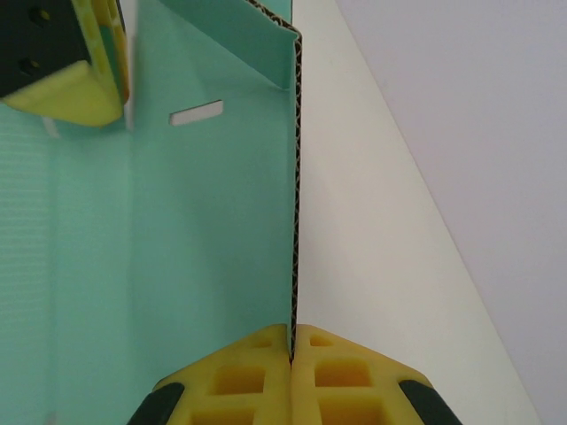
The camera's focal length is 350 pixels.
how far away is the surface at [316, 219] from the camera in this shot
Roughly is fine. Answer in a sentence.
That's 0.37 m.

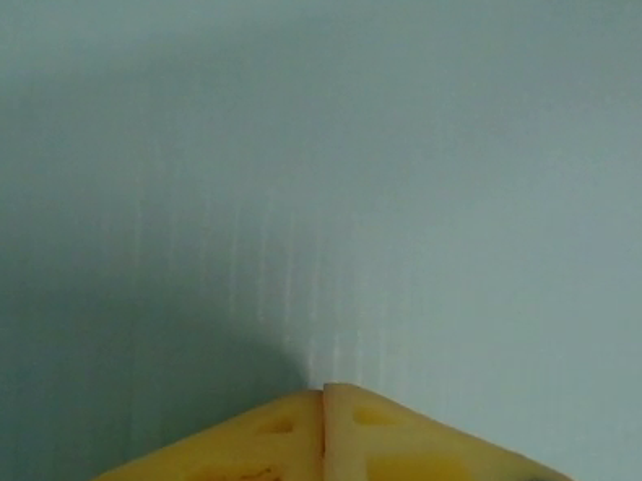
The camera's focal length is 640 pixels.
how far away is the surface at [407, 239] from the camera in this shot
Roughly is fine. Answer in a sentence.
That's 0.11 m.

